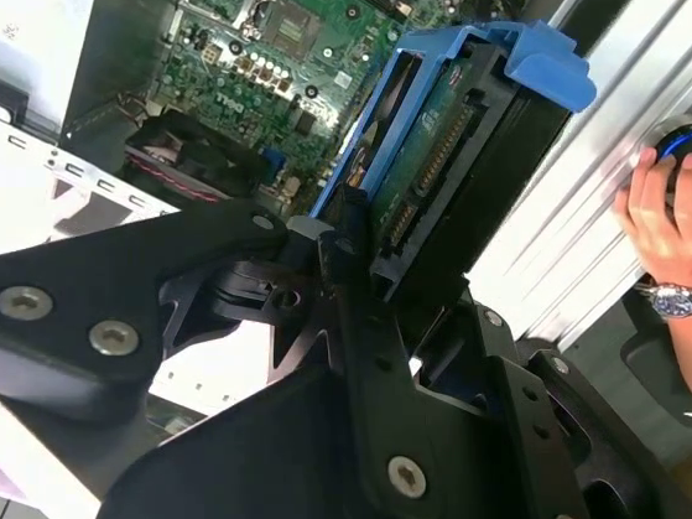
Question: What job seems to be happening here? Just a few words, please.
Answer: Handling a blue-framed part in a computer

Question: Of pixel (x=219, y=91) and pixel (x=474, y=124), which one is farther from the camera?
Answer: Pixel (x=219, y=91).

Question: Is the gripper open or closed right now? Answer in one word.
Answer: Closed

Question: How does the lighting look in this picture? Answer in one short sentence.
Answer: It is bright, with the pale metal surfaces washed out to white in places.

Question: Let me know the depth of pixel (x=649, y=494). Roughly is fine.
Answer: Roughly 86 mm.

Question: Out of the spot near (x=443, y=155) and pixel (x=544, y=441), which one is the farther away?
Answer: The spot near (x=443, y=155).

